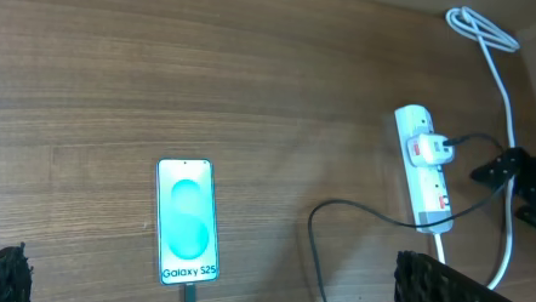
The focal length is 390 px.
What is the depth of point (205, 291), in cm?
46.3
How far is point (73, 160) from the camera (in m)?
0.449
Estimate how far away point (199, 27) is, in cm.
56.6
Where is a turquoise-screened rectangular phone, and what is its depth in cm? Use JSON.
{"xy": [186, 175], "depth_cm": 48.7}
